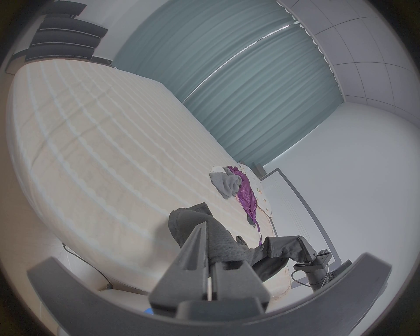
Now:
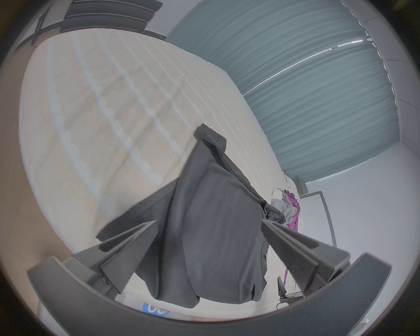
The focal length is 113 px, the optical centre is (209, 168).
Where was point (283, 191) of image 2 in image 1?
[225, 167]
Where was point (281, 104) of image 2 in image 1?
[219, 101]
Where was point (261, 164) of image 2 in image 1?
[194, 146]
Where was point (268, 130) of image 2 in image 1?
[214, 127]
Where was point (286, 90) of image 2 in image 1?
[221, 88]
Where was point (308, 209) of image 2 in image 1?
[270, 187]
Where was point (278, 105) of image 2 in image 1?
[217, 102]
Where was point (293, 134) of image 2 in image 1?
[237, 125]
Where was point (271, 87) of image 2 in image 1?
[207, 89]
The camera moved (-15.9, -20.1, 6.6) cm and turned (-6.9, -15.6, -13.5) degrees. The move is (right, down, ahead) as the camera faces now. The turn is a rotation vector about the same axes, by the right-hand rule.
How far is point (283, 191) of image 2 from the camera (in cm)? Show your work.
Match in image 1: (225, 167)
Lens distortion: too large to triangulate
Depth ≈ 67.8 cm
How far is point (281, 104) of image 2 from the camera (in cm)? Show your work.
Match in image 1: (219, 101)
Lens distortion: too large to triangulate
Depth ≈ 117.9 cm
